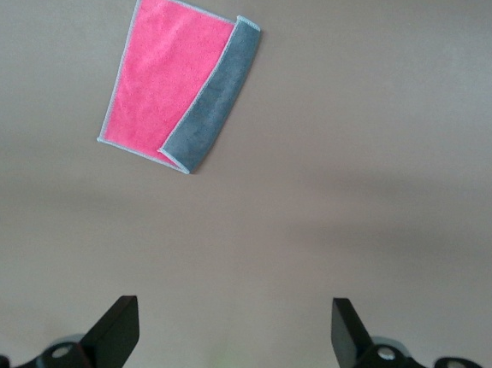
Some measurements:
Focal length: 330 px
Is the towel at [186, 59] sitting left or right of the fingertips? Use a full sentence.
Compared with the jaws, the towel at [186, 59] is off to the left.

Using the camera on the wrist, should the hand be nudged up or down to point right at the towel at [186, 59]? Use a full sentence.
As shown by the wrist cam, the gripper reaches the towel at [186, 59] in aim by moving up.

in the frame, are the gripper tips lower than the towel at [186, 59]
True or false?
True.

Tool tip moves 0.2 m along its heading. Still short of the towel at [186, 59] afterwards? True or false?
true

